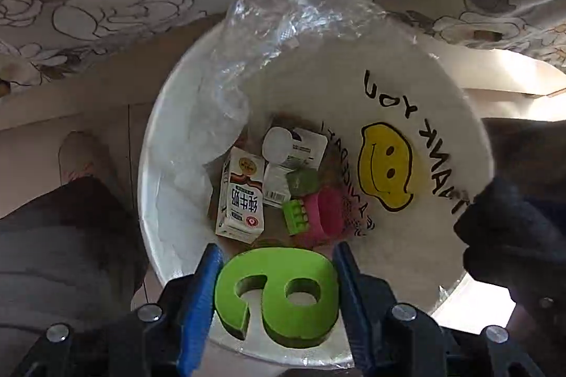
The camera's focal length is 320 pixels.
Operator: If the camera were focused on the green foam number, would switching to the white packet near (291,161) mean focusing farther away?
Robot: Yes.
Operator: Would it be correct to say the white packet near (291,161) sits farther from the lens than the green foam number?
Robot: Yes.
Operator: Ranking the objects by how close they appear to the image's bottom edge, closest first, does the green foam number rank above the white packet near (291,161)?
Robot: Yes.
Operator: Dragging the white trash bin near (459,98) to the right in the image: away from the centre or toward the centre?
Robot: Away from the centre.
